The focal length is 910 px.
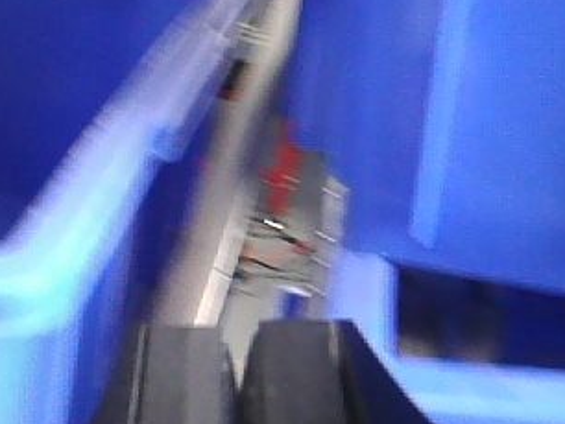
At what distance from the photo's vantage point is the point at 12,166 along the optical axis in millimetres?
558

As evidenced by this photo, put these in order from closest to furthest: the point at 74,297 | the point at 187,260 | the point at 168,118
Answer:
1. the point at 74,297
2. the point at 168,118
3. the point at 187,260

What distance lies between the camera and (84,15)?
51.2 centimetres

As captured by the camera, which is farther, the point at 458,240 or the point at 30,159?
the point at 30,159

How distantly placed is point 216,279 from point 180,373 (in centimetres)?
39.6

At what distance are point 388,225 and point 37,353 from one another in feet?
0.362

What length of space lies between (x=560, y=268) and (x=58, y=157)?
356mm

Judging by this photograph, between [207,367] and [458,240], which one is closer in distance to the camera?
[207,367]

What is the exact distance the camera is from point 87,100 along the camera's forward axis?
1.747 feet

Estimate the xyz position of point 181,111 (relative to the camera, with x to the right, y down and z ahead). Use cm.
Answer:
(-3.7, -3.7, 32.9)

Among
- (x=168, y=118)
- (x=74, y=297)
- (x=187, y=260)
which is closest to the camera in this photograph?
(x=74, y=297)

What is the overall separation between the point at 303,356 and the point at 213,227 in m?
0.446

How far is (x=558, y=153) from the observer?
10.17 inches

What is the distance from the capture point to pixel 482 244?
27.7 cm

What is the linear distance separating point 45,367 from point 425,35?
0.144 m

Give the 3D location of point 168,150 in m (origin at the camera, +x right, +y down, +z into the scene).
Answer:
(-0.040, -0.022, 0.317)

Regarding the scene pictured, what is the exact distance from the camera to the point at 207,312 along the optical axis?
46.7 cm

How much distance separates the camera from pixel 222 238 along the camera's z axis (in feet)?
1.753

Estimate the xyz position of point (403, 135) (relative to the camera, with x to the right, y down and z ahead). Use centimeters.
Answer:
(3.5, -2.2, 26.7)

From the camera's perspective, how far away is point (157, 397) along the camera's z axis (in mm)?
96

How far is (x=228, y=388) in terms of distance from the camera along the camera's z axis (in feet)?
0.324

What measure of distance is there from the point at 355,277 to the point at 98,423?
0.634 feet

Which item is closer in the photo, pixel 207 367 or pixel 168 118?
pixel 207 367
